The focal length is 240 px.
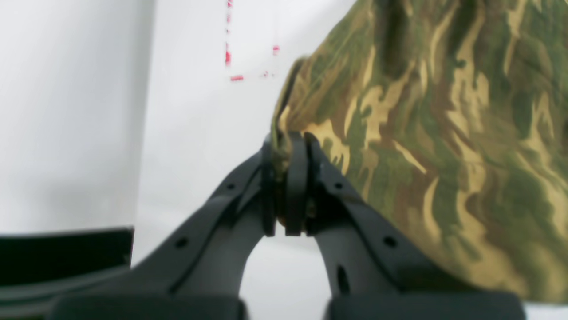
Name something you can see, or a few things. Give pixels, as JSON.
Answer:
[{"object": "T-shirt", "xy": [444, 133]}]

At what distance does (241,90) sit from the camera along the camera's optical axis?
0.352m

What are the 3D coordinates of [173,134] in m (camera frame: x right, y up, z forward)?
(-0.187, 0.046, 0.390)

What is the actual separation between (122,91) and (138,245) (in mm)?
283

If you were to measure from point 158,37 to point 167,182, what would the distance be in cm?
28.3

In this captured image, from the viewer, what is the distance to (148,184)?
0.391m

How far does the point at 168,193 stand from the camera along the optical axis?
0.371 m

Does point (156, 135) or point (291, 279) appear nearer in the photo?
point (291, 279)

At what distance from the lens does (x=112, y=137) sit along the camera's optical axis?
1.452 feet

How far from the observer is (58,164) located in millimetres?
391

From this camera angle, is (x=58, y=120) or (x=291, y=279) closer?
(x=291, y=279)

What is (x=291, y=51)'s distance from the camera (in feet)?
1.083

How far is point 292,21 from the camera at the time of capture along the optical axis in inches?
13.34

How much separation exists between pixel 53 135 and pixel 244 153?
320 millimetres

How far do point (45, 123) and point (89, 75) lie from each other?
10.3 cm

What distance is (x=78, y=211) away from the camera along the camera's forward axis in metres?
0.423

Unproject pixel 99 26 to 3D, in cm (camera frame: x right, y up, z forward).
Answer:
(-32.5, 23.3, 40.7)
